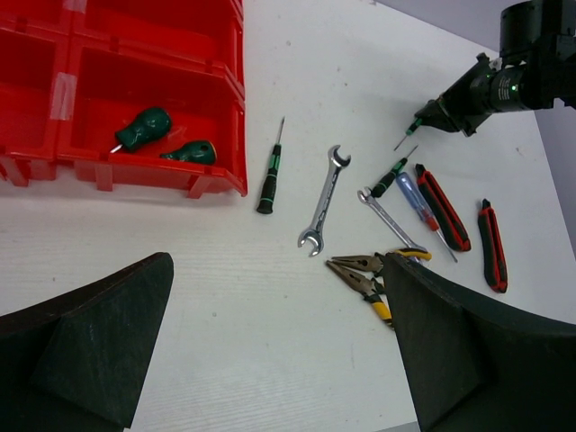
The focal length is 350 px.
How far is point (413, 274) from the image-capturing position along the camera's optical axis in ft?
0.378

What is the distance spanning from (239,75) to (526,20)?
0.331 metres

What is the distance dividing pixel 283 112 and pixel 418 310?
1.361 feet

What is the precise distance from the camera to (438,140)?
2.003ft

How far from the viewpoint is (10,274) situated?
0.307 metres

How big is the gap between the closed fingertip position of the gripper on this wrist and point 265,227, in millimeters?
277

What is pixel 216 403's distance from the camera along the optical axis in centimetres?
35.3

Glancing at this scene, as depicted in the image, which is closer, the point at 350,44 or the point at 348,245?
the point at 348,245

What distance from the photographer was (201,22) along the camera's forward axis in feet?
1.447

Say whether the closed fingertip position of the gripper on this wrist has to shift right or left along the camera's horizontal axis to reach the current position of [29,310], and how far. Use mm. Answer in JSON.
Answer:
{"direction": "left", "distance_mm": 59}

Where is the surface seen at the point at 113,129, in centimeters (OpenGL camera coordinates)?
(-19.1, 9.9, -37.7)

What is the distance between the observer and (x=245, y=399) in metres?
0.366

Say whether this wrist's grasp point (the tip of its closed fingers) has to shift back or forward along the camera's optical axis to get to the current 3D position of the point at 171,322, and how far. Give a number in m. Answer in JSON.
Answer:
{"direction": "forward", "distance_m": 0.205}

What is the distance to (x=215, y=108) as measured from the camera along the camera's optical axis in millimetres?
408

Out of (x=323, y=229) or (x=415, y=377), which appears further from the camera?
(x=323, y=229)

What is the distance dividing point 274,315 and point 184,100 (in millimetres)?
264

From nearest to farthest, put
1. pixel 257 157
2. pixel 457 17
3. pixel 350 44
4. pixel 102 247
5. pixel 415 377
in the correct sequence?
pixel 415 377 < pixel 102 247 < pixel 257 157 < pixel 350 44 < pixel 457 17

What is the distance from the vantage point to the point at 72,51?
0.990 ft

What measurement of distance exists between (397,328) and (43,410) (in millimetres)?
109

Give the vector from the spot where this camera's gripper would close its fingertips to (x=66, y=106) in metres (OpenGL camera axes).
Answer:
(-0.180, 0.111, -0.138)

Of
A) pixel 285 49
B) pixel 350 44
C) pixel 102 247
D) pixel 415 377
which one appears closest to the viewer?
pixel 415 377

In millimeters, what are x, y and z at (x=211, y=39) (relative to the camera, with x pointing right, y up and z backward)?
(-105, 241, -462)

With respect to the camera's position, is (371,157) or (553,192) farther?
(553,192)

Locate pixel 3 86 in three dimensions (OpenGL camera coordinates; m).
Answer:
(-0.278, 0.130, -0.337)

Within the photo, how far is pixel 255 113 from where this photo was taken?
1.517 feet

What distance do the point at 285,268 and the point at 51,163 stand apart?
10.20 inches

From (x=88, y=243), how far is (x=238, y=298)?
16.2 cm
